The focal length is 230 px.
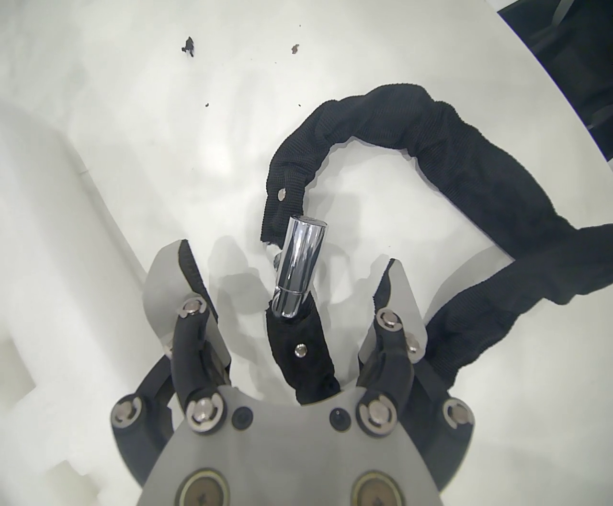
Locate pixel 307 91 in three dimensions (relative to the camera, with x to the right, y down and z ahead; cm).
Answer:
(0.9, -10.4, 14.0)

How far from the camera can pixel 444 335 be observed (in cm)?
11.7

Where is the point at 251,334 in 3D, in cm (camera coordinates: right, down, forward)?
(-2.6, 4.8, 14.3)

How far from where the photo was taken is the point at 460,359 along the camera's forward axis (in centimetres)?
11.1

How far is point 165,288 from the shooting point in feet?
0.30

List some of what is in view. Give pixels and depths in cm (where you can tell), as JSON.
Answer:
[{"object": "chrome lock cylinder", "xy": [301, 263], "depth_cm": 10.2}, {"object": "black fabric-sleeved chain", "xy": [430, 139]}]

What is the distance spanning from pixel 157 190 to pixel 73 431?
16.0cm

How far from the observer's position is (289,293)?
106mm

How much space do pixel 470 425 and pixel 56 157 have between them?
11.29 inches

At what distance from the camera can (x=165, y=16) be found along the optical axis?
0.498ft

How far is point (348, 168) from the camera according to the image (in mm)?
137

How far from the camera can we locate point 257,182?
0.14 meters

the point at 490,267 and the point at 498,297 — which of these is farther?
the point at 490,267

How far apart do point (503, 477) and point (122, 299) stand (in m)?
0.28

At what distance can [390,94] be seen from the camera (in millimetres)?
106

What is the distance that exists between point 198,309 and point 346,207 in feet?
0.32

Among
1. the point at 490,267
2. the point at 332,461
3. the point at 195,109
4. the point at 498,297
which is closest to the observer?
the point at 332,461

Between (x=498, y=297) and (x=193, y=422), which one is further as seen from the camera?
(x=498, y=297)
